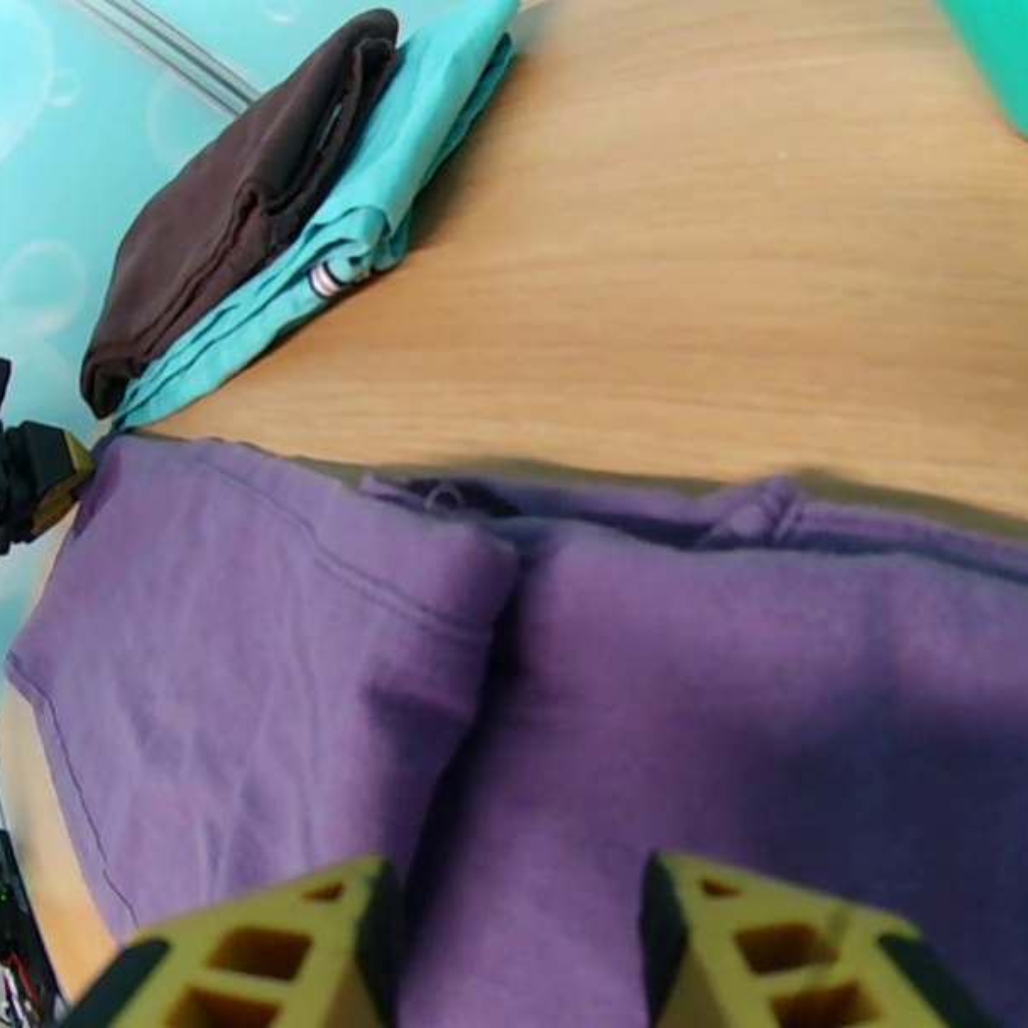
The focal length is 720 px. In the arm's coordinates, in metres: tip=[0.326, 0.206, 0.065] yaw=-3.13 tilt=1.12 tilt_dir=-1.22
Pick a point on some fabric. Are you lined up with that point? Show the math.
Fabric: pixel (239, 205)
Going straight down, the gripper lands at: (683, 887)
Error right in the image ≈ -0.157 m
Error up in the image ≈ 0.290 m
Image right, in the arm's axes = (cos(yaw), sin(yaw)) = (cos(-3.13), sin(-3.13)) = (-1.000, -0.012)
Image up, in the arm's axes = (-sin(yaw), cos(yaw)) = (0.012, -1.000)
Move = error right · image right + error up · image up = -0.157 · (-1.000, -0.012) + 0.290 · (0.012, -1.000) = (0.160, -0.288) m
Target = tip + move = (0.326, 0.206) + (0.160, -0.288) = (0.486, -0.082) m
Distance to move = √(0.160² + (-0.288)²) = 0.329 m
Lined up (within 0.02 m)? 0.329 ≥ 0.02, so no
